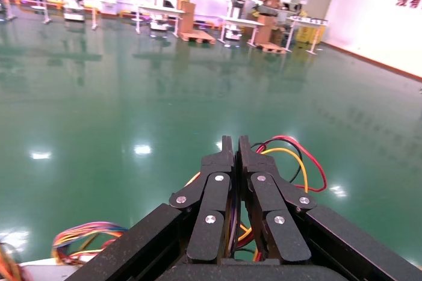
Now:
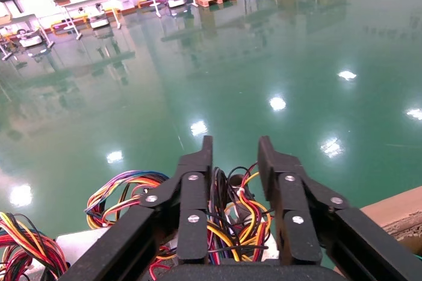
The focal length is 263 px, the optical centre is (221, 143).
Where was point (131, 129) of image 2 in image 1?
[75, 134]
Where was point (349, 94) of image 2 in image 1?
[288, 160]
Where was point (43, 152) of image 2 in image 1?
out of view
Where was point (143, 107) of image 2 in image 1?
[95, 115]
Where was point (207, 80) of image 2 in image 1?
[168, 108]
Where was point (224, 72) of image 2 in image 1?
[185, 106]
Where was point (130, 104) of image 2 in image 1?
[82, 108]
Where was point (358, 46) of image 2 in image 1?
[304, 120]
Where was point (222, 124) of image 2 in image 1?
[170, 156]
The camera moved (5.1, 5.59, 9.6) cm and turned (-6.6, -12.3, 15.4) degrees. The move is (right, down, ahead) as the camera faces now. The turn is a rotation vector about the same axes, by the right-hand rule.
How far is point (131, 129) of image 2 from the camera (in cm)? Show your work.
Match in image 1: (75, 134)
Lens distortion: small
Without the rotation = (75, 134) rotated by (6.6, 12.3, -15.4) degrees = (140, 135)
Shift in x = 140 - 131 = 9 px, too small to triangulate
Estimated depth ≈ 254.9 cm
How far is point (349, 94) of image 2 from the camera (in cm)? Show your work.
Match in image 1: (288, 160)
Lens distortion: small
Without the rotation = (288, 160) rotated by (6.6, 12.3, -15.4) degrees = (350, 102)
Shift in y = 102 - 94 = 8 px, too small to triangulate
Estimated depth ≈ 228.4 cm
